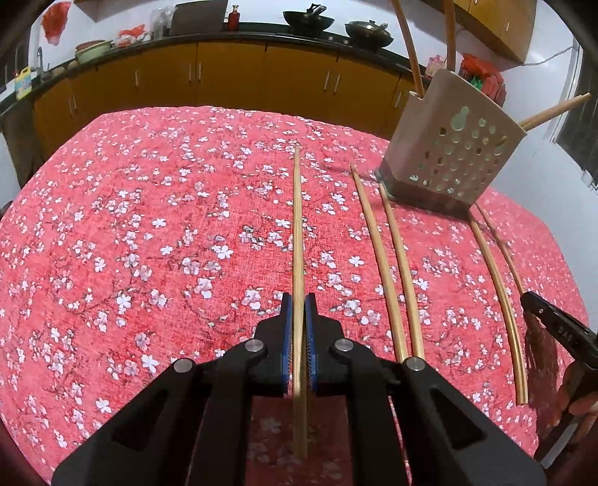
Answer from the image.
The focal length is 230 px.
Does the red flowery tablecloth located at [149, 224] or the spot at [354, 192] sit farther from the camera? spot at [354, 192]
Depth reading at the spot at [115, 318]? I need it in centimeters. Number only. 9.7
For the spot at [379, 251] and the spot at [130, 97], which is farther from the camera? spot at [130, 97]
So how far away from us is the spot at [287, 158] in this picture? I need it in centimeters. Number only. 22.8
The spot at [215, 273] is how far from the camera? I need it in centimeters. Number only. 13.2
